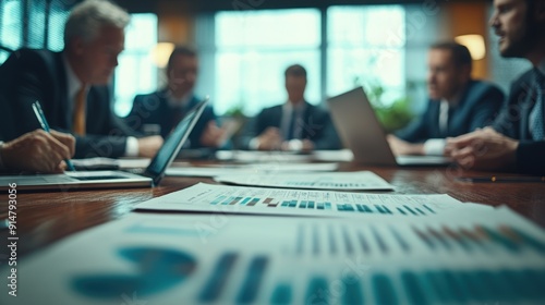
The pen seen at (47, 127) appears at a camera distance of 0.92 m.
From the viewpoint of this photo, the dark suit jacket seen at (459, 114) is 2.11 m away.
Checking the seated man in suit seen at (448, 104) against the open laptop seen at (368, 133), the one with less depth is the open laptop.
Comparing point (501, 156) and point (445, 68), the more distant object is point (445, 68).
